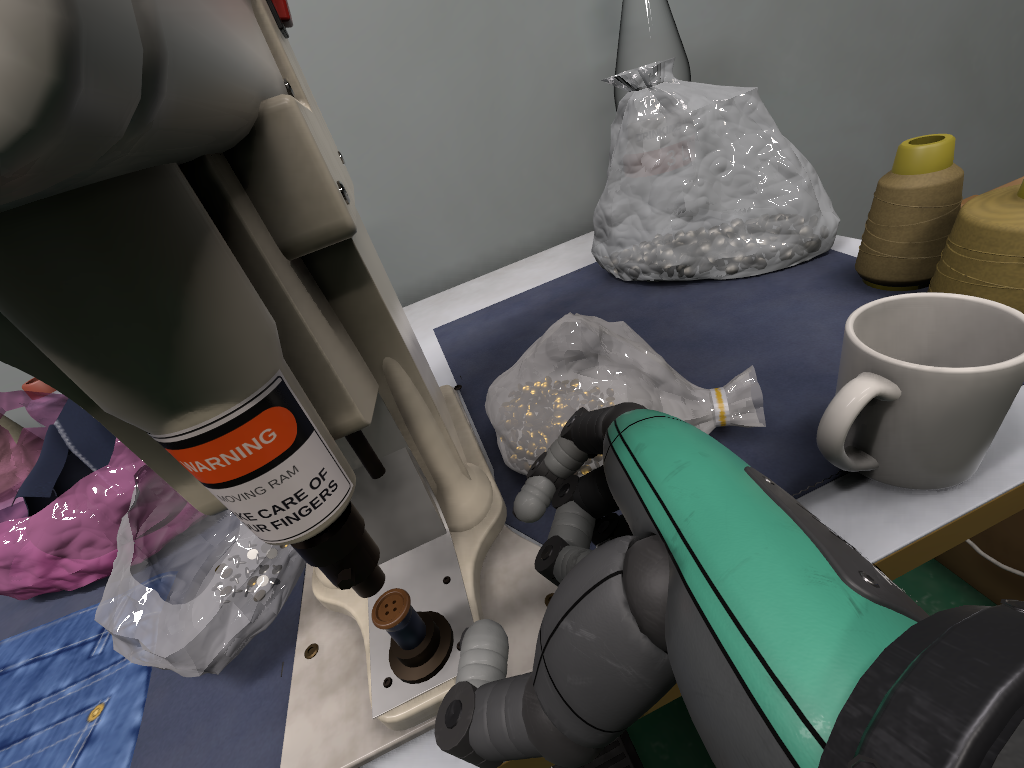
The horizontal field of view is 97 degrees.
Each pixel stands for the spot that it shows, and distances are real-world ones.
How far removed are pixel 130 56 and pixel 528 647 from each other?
286mm

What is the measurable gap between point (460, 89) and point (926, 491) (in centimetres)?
76.2

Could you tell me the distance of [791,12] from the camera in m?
0.806

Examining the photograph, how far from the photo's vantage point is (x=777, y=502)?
0.300ft

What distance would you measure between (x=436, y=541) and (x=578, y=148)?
741mm

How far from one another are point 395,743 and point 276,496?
17.3 cm

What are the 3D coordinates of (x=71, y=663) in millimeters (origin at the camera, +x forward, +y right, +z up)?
(348, -342, -217)

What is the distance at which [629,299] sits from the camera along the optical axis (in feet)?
1.916

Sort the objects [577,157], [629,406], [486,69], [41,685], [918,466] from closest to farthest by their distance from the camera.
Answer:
[629,406] → [918,466] → [41,685] → [486,69] → [577,157]

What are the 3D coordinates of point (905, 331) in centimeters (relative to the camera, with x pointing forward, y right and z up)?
(28.6, 25.1, 3.4)

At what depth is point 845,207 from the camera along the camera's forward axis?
1.045m

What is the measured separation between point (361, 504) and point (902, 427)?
0.330 metres

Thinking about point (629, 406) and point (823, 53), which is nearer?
point (629, 406)

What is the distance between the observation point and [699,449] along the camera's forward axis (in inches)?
4.24

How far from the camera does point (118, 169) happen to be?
0.097 metres

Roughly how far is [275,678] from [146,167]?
314mm

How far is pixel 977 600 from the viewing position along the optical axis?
0.850 metres

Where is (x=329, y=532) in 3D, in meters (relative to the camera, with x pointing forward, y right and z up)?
(0.188, -0.077, -0.062)

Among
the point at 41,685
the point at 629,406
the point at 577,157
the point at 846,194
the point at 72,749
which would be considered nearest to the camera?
the point at 629,406

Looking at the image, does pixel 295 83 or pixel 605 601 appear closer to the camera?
pixel 605 601

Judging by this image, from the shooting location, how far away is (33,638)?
0.382 m

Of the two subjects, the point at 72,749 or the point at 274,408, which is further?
the point at 72,749

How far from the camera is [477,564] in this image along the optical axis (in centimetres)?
30.3
